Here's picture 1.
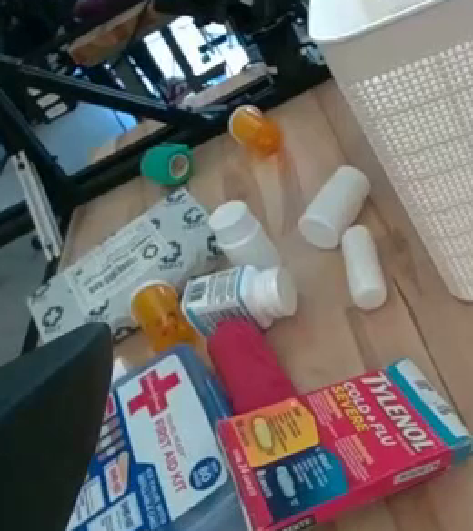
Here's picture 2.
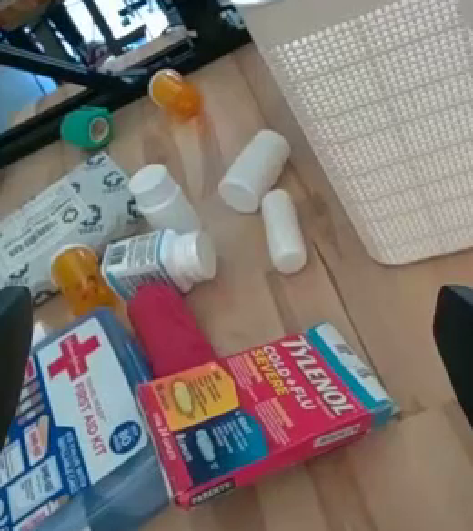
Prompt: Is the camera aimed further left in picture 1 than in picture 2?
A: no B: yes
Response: B

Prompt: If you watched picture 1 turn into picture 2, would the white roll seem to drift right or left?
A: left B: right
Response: A

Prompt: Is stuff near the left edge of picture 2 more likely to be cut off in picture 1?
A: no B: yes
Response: A

